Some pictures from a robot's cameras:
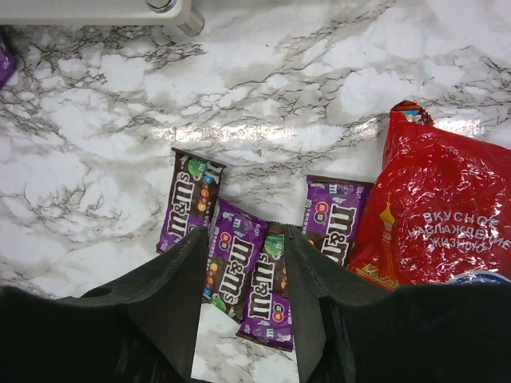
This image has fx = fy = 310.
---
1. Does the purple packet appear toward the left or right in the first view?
right
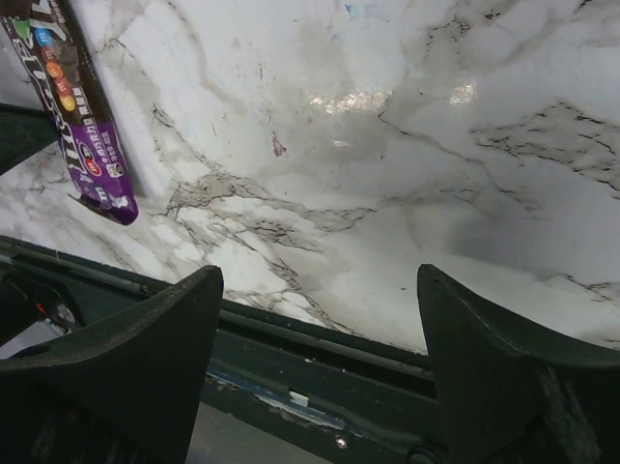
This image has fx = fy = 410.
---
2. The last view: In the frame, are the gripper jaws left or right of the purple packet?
right
